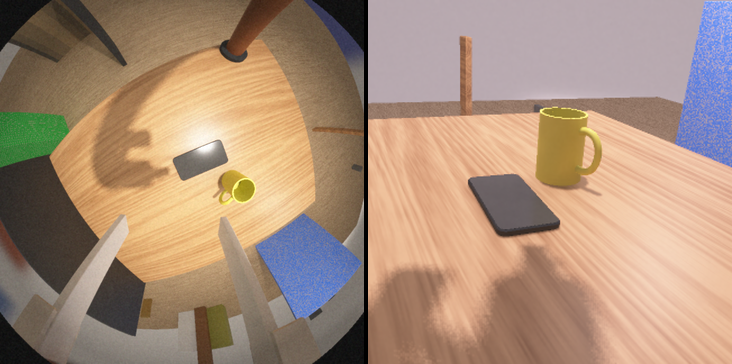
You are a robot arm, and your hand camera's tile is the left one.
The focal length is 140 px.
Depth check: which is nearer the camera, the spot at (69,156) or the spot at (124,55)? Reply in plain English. The spot at (69,156) and the spot at (124,55) differ in depth, and the closer of them is the spot at (69,156).
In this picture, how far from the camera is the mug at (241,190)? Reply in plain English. The distance between the lens and the mug at (241,190) is 385 mm.
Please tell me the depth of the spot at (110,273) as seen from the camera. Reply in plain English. The camera is separated from the spot at (110,273) by 419 mm.
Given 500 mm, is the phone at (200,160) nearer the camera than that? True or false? true
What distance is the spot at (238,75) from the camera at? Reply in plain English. In camera coordinates, the spot at (238,75) has a depth of 312 mm.
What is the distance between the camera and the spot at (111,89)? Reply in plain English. The distance from the camera to the spot at (111,89) is 1006 mm.
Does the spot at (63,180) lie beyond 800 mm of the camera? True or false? false
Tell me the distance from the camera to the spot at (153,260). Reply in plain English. The spot at (153,260) is at a depth of 503 mm.
